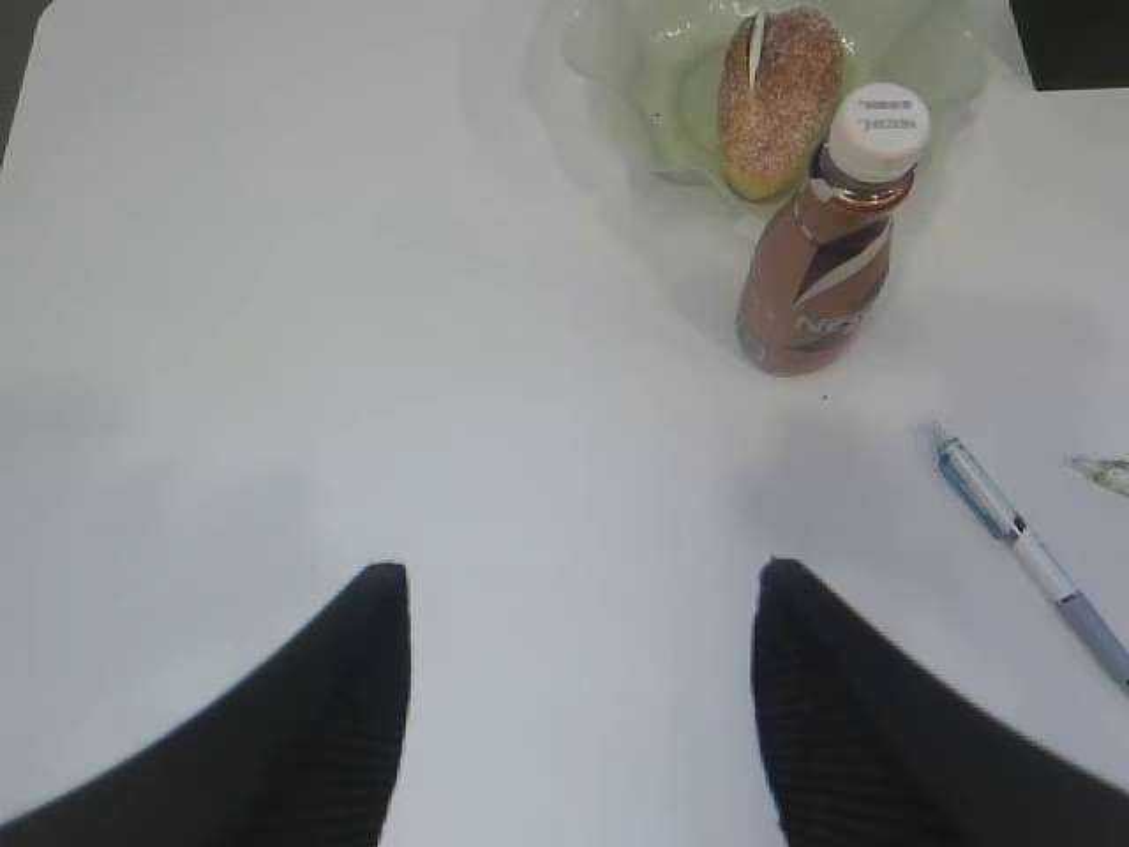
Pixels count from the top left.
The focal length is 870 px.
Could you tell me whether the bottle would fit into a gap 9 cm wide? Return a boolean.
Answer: true
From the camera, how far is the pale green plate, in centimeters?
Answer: 51.3 cm
